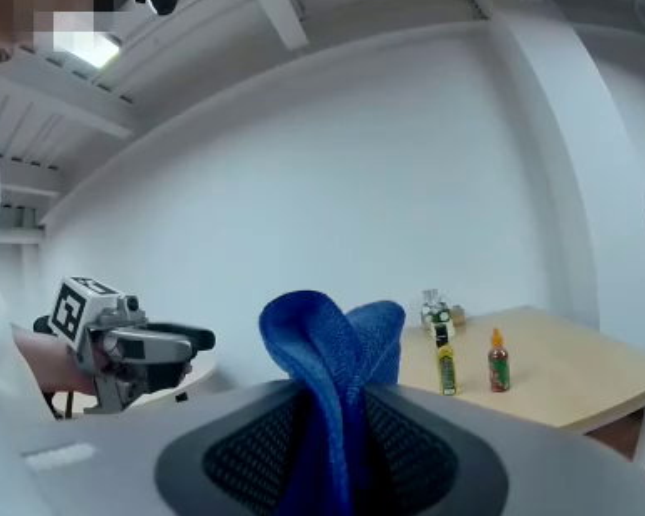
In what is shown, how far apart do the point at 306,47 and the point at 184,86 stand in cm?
108.9

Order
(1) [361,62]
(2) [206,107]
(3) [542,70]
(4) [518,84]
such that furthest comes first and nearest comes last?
(2) [206,107], (1) [361,62], (4) [518,84], (3) [542,70]

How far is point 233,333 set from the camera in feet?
5.495

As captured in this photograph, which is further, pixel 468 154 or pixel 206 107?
pixel 206 107

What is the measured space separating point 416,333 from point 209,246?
1479mm

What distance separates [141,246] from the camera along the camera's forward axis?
1964mm

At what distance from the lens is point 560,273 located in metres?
1.104

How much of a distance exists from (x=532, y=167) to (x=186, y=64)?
259.9cm

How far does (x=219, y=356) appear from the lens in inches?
67.19

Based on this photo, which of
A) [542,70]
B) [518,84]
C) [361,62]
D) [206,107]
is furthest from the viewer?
[206,107]

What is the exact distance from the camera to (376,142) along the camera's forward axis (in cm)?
142.2

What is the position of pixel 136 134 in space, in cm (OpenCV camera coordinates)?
(-171.6, -112.5, 189.0)

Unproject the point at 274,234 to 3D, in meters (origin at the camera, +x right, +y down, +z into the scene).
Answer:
(-0.305, -0.150, 1.597)

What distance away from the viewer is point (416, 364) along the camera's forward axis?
33.77 inches

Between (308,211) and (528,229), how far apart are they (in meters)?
1.311

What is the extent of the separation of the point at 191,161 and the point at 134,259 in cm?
103.2

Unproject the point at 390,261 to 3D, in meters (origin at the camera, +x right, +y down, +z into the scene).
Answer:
(0.384, 0.019, 1.398)

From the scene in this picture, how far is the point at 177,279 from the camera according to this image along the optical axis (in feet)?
5.993

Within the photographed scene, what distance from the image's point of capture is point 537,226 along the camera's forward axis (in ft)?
3.781

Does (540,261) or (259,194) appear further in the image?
(259,194)

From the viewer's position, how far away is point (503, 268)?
121.3cm

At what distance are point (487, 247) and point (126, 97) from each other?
121.60 inches
